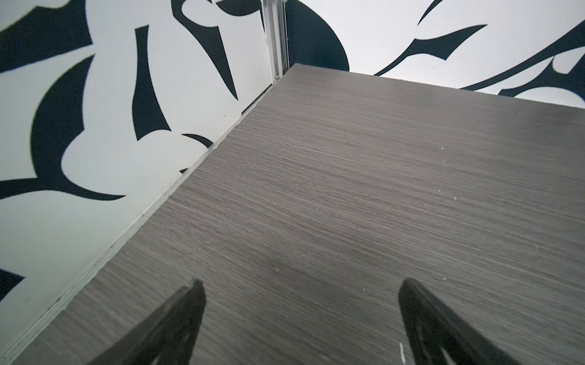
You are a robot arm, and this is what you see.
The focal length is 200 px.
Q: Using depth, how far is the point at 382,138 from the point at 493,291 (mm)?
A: 183
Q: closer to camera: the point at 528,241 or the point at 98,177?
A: point at 528,241
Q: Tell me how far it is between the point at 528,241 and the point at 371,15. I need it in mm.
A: 367
